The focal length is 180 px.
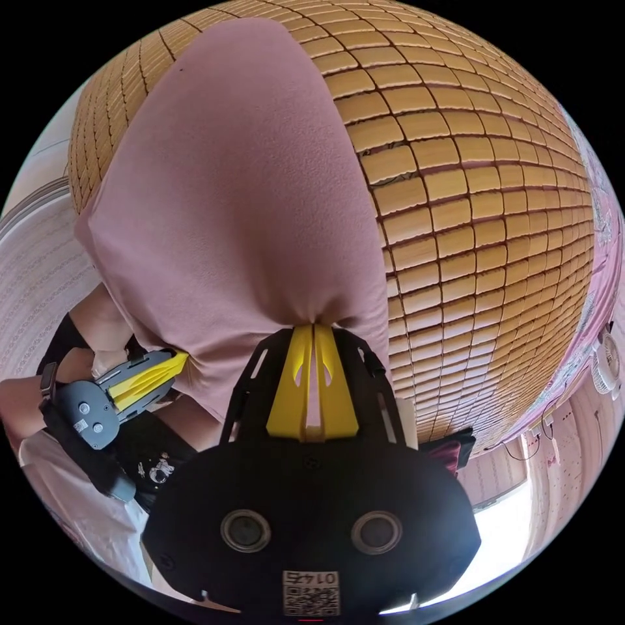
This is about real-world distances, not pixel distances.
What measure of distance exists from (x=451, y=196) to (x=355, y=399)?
162 millimetres

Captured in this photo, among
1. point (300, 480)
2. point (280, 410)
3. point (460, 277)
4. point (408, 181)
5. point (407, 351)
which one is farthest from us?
point (407, 351)

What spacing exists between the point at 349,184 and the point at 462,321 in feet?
0.615

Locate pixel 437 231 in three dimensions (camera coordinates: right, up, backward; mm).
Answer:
(103, 72, -121)

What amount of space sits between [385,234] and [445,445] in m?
0.523

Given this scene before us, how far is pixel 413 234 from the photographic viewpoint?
0.415 ft

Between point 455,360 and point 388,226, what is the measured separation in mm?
197

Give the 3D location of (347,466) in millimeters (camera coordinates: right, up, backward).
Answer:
(10, -43, -42)

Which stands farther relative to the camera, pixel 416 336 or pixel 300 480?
pixel 416 336

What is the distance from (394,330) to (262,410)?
0.538 ft

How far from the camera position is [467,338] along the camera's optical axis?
0.178 meters

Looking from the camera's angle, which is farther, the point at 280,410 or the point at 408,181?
the point at 408,181

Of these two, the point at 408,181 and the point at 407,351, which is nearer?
the point at 408,181

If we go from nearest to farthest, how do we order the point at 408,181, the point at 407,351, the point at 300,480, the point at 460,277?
the point at 300,480
the point at 408,181
the point at 460,277
the point at 407,351

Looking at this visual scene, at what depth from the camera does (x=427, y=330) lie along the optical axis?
0.179 metres

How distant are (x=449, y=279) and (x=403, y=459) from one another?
0.165m

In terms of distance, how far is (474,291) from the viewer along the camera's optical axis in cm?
14.4

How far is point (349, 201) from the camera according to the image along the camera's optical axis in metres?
0.084

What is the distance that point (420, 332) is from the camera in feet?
0.598

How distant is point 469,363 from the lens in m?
0.199

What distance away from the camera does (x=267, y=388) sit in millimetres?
72

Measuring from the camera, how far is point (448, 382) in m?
0.223

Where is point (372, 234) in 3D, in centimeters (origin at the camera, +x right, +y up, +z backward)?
(3.4, 4.8, -9.6)
